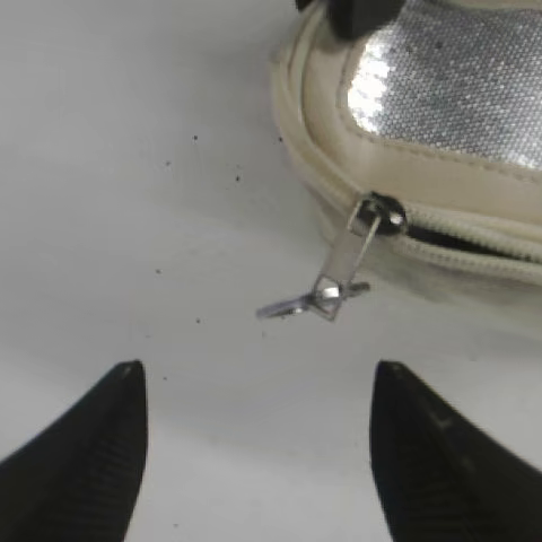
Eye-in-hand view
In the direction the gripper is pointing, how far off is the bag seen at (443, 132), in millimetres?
34 mm

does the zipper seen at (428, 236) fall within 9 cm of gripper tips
yes

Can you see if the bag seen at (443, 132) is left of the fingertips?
no

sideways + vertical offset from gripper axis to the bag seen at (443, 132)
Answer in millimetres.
right by 45 mm, up by 52 mm

